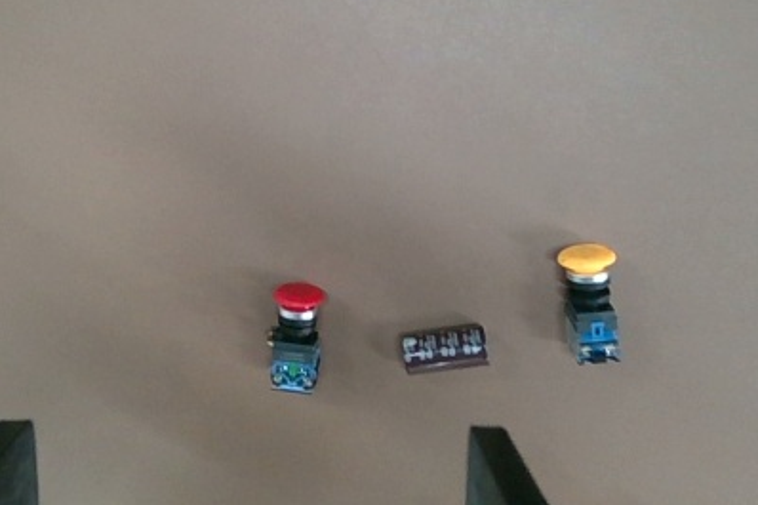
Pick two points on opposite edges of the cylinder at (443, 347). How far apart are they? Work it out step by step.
True size: about 6.0 cm
Edges: (403, 352), (484, 343)
Size in pixels = sqrt((484 - 403)^2 + (352 - 343)^2) = 81 px
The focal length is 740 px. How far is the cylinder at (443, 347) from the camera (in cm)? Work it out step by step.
Distance = focal length * true size / size in pixels = 740 * 6.0 / 81 = 54.8 cm
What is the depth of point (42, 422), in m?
0.62
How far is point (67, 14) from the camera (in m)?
0.57
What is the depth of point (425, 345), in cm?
54.6
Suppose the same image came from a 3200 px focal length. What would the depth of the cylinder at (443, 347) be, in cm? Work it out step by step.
Distance = focal length * true size / size in pixels = 3200 * 6.0 / 81 = 237.0 cm
